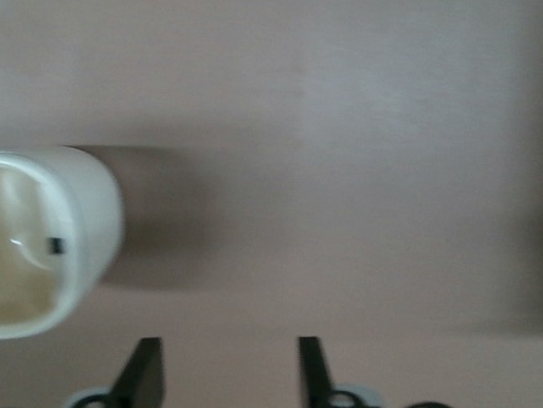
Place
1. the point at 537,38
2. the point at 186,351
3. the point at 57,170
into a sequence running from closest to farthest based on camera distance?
the point at 57,170
the point at 537,38
the point at 186,351

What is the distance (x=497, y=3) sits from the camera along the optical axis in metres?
0.418

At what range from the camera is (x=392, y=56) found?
0.426m

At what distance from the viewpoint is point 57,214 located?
31.9cm

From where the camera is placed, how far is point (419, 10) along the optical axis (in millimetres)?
418

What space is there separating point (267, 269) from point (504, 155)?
25.1cm

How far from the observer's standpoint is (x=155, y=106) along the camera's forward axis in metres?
0.431

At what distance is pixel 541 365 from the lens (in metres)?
0.493

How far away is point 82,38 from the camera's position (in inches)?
16.42

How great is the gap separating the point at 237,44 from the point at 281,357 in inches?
12.22

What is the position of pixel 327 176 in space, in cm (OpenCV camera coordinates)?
(5.3, -2.6, 44.8)

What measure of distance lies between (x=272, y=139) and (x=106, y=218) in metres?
0.164

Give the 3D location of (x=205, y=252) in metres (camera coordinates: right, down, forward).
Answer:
(-0.065, 0.047, 0.461)

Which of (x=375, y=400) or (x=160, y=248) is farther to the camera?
(x=375, y=400)

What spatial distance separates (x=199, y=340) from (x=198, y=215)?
13.0 cm

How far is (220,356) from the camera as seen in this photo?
48.4 centimetres

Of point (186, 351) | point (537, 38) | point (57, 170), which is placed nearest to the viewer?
point (57, 170)

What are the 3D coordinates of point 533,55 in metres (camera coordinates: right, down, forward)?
(0.241, -0.136, 0.428)

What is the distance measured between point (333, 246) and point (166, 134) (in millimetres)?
192

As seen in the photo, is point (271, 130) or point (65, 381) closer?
point (271, 130)

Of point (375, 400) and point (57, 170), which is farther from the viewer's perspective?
point (375, 400)

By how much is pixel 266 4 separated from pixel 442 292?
32.4 cm

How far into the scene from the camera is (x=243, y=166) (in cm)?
44.5
